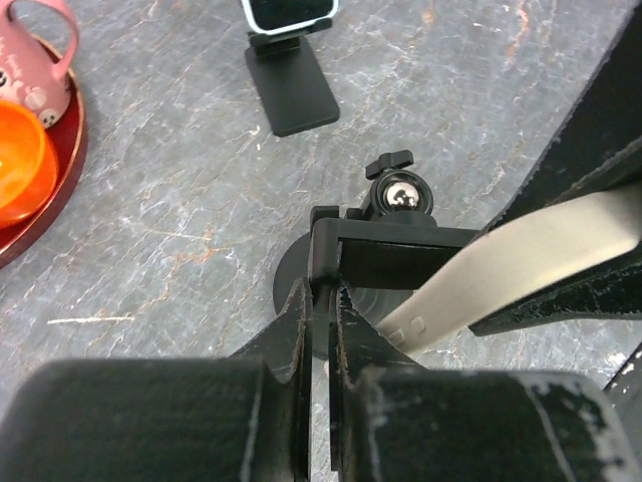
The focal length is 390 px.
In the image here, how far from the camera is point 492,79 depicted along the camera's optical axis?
1.362 feet

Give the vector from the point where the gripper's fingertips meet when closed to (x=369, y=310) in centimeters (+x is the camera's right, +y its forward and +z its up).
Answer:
(3.4, 14.9, -3.3)

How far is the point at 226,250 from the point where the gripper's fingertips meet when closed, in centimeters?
21.1

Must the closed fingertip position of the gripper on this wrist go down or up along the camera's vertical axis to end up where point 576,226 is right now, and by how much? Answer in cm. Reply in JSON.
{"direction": "up", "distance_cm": 2.1}

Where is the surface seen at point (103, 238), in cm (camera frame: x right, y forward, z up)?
(-19.6, 34.3, 0.3)

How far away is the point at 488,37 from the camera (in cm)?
43.7

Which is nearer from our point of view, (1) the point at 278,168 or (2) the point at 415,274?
(2) the point at 415,274

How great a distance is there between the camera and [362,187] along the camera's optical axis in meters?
0.366

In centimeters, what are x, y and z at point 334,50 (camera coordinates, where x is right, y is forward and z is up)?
(0.8, 42.5, 20.8)

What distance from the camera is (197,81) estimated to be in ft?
1.331

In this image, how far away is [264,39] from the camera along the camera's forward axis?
0.317 m

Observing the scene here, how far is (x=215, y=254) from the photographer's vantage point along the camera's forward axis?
0.340 meters

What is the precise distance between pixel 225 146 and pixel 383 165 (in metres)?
0.252

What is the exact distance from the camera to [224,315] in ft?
1.054

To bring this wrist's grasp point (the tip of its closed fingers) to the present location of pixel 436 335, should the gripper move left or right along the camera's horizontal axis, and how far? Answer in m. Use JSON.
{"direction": "right", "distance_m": 0.023}

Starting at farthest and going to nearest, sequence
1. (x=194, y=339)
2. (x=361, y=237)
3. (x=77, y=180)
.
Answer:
(x=77, y=180) → (x=194, y=339) → (x=361, y=237)

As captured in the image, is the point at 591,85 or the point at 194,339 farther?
the point at 194,339

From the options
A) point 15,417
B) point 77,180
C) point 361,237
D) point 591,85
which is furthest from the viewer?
point 77,180

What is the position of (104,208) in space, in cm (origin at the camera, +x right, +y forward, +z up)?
(-20.1, 35.3, 3.1)

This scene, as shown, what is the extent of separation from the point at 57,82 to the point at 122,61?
7.7 cm

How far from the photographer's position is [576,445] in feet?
0.098

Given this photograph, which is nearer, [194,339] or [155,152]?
[194,339]

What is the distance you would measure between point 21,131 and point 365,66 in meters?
0.323

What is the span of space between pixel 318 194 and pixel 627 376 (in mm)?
294

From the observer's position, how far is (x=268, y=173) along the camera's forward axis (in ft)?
1.211

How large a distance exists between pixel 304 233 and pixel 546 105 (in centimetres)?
28.7
